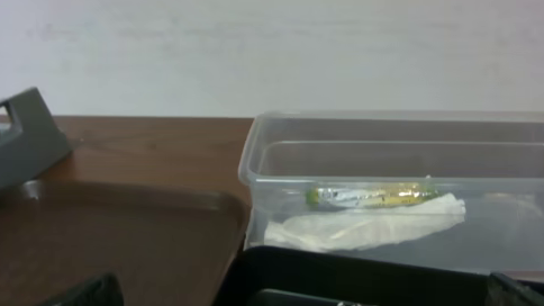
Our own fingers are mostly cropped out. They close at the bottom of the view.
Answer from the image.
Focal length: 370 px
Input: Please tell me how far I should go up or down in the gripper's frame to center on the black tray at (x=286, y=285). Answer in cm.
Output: 14.0 centimetres down
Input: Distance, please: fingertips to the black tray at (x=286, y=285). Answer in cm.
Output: Roughly 21.5 centimetres
